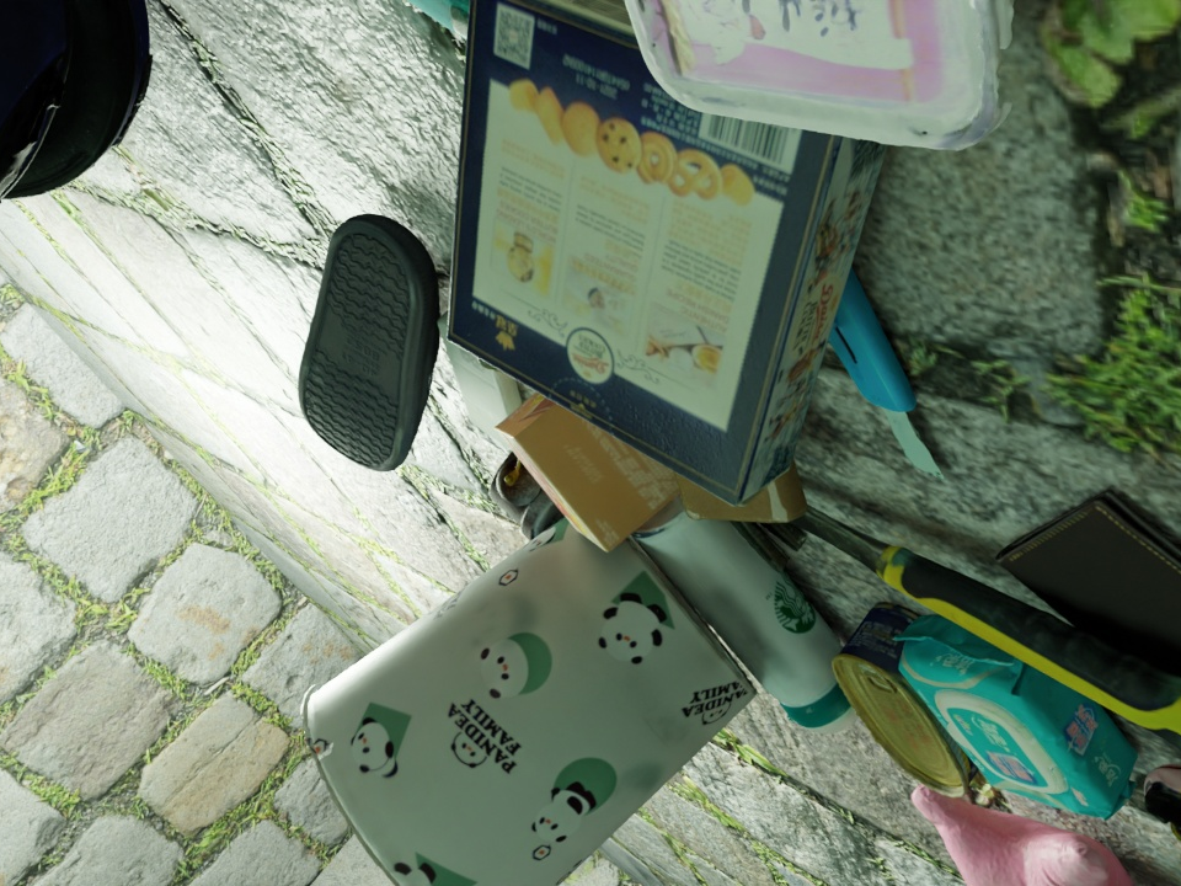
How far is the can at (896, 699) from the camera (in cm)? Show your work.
Edge pixels: (879, 602), (953, 797)
Physical size across the line of sight: about 13.7 cm
Size in pixels = sqrt((953 - 879)^2 + (797 - 602)^2) = 209 px
Focal length: about 1130 px
Distance from the camera = focal length * physical size / size in pixels = 1130 * 13.7 / 209 = 74.1 cm
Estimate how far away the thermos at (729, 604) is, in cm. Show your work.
Edge pixels: (672, 507), (849, 714)
Physical size across the line of sight: about 19.0 cm
Size in pixels = sqrt((849 - 672)^2 + (714 - 507)^2) = 272 px
Distance from the camera = focal length * physical size / size in pixels = 1130 * 19.0 / 272 = 78.9 cm
